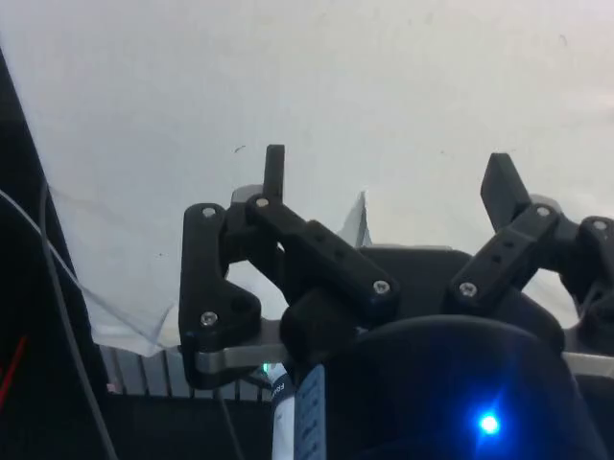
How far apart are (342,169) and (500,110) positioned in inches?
7.08

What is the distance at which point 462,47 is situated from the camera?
0.562m

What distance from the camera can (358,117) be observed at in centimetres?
62.1

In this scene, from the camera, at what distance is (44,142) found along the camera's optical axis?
25.85 inches

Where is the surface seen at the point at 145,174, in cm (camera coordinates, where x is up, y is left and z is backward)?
(7.6, 19.2, -68.6)

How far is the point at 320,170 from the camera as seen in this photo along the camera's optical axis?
2.208 feet

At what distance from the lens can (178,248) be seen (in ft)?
2.552

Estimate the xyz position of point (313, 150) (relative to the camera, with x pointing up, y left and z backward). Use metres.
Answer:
(0.100, -0.005, -0.655)

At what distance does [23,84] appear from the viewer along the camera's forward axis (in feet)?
1.980

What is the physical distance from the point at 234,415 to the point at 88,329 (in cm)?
31.1

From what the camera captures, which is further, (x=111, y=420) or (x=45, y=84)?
(x=111, y=420)

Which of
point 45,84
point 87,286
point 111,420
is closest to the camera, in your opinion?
point 45,84

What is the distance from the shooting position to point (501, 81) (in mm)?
588

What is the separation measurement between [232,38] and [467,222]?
1.179ft

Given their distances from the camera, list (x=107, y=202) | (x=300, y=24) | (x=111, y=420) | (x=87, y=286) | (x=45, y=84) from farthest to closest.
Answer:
(x=111, y=420), (x=87, y=286), (x=107, y=202), (x=45, y=84), (x=300, y=24)

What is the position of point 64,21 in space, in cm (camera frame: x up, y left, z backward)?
(20.6, 23.0, -55.4)

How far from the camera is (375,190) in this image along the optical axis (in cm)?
69.2

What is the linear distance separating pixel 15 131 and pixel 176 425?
1.997ft

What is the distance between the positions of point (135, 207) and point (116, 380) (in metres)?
0.422

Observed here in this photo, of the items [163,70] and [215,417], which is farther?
[215,417]

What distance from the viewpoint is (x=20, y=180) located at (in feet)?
2.291

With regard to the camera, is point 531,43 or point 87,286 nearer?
point 531,43

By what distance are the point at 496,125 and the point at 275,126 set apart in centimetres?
23.6
